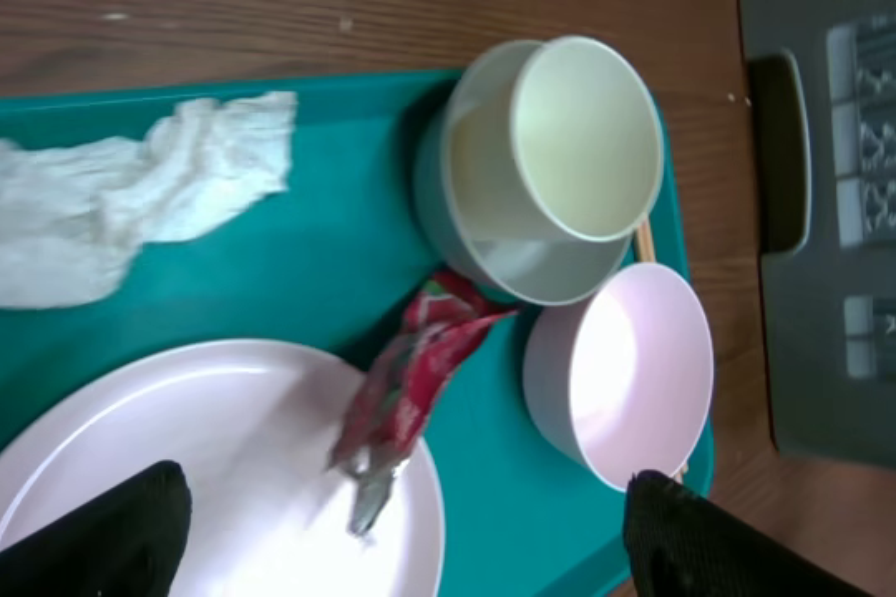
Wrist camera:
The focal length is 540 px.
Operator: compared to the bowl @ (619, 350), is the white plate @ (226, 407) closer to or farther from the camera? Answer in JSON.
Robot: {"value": "closer"}
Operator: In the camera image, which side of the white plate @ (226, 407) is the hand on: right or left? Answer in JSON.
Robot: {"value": "right"}
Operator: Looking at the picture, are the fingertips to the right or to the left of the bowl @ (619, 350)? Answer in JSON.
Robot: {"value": "left"}
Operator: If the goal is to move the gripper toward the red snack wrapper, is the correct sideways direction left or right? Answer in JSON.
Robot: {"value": "right"}
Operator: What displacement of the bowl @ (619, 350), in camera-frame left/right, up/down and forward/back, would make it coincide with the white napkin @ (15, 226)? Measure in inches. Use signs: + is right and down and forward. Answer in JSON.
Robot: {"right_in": -10.0, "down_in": -2.2, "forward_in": -6.3}
